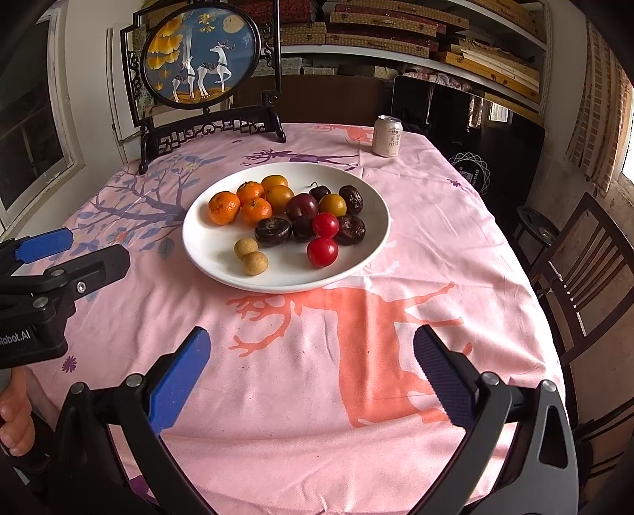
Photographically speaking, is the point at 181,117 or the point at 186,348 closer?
the point at 186,348

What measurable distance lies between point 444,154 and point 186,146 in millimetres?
1151

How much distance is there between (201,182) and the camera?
39.8cm

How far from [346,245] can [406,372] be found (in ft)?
0.509

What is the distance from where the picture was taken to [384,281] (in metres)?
0.249

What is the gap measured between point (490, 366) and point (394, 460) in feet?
0.411

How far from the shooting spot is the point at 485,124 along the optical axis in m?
1.738

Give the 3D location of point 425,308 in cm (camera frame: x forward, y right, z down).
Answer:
(22.4, 11.3, 5.0)

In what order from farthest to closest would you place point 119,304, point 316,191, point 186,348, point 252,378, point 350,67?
point 350,67 → point 316,191 → point 119,304 → point 252,378 → point 186,348

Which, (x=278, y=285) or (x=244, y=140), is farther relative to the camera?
(x=244, y=140)

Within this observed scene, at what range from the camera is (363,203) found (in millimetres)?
320

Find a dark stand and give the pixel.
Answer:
(202, 56)

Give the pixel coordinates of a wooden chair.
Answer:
(587, 269)

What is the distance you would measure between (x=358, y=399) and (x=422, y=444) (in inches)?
2.58

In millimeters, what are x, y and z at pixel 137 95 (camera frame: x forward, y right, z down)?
(383, -440, -409)

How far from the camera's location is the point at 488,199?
110.4cm

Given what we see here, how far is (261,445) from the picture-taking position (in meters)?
0.134

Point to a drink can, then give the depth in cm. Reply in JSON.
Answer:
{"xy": [387, 136], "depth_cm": 46.3}

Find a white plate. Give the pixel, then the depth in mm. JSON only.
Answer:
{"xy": [210, 254], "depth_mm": 260}

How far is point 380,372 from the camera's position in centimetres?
18.2

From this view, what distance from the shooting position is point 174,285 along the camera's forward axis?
240 millimetres
